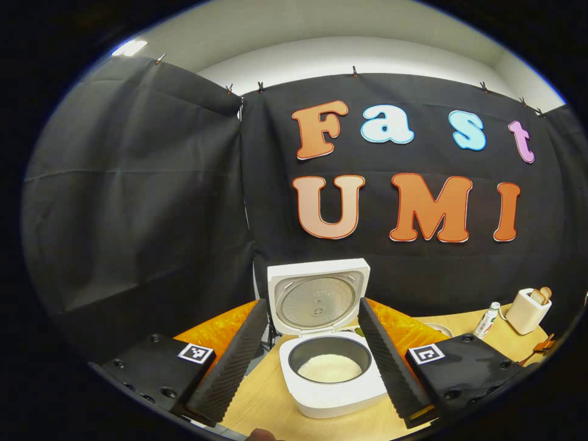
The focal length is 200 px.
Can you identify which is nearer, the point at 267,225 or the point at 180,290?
the point at 180,290

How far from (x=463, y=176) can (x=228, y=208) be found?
3.619ft

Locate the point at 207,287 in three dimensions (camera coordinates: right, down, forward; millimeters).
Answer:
(-390, 332, 760)

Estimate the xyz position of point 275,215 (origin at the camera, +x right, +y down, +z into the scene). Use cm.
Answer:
(-9.4, -2.7, 100.3)

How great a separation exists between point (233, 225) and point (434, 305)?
3.615ft

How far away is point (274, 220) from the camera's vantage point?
100.7 cm

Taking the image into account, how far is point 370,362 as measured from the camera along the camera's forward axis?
338mm

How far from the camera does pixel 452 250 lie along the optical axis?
0.633 m

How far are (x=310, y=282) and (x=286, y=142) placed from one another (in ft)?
2.578

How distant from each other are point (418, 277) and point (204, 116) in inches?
51.30

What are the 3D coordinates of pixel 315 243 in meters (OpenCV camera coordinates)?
(0.103, 0.125, 0.922)

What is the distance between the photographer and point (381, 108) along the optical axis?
69.6 cm

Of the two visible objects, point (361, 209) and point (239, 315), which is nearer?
point (239, 315)

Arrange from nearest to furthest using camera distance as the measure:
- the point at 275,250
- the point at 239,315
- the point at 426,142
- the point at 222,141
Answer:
the point at 239,315 → the point at 426,142 → the point at 222,141 → the point at 275,250

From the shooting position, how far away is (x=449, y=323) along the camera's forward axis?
51.7 cm

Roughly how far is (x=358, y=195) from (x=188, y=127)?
0.819 m

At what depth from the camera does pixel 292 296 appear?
1.383 ft

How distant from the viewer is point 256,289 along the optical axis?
3.477ft

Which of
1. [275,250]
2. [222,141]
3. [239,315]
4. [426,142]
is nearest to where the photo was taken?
[239,315]

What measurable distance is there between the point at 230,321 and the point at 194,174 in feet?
2.585

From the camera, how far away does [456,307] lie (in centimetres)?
62.0

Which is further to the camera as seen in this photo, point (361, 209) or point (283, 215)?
point (283, 215)

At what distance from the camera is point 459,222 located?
608 millimetres
